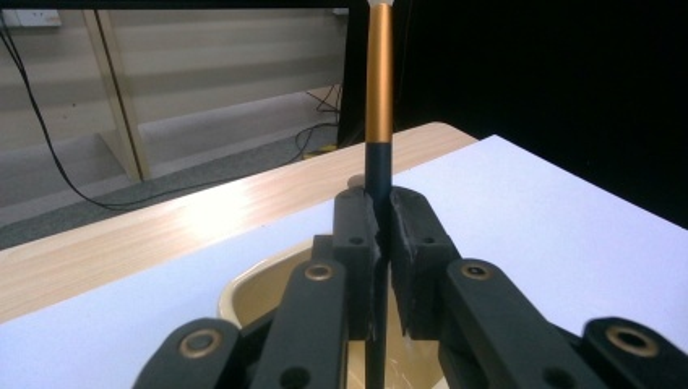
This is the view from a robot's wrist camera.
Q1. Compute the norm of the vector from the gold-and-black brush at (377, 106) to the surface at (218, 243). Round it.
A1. 23 cm

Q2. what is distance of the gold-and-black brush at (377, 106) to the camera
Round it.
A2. 11 cm

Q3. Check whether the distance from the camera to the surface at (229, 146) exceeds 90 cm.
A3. yes

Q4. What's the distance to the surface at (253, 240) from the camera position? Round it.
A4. 30 cm

